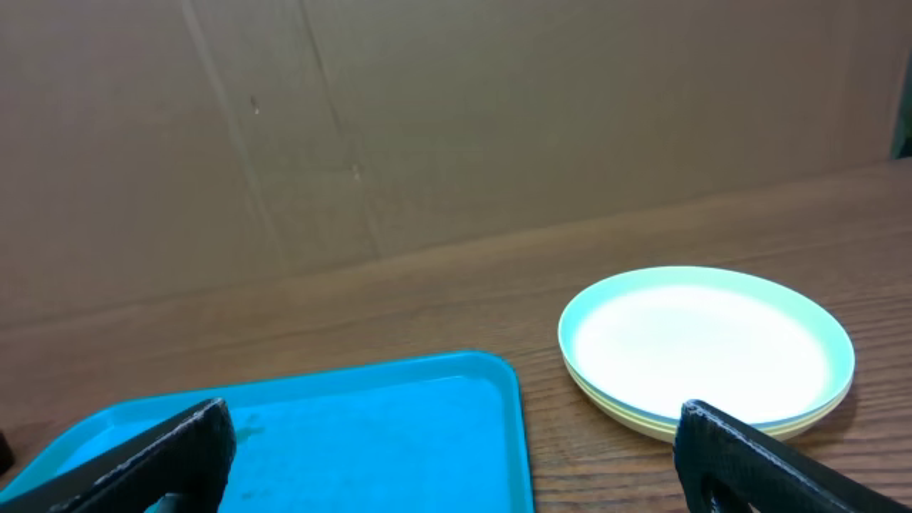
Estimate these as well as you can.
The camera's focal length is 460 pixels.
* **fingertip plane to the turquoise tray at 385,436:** 18.2 cm.
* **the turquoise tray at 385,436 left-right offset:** Left: 5.0 cm.
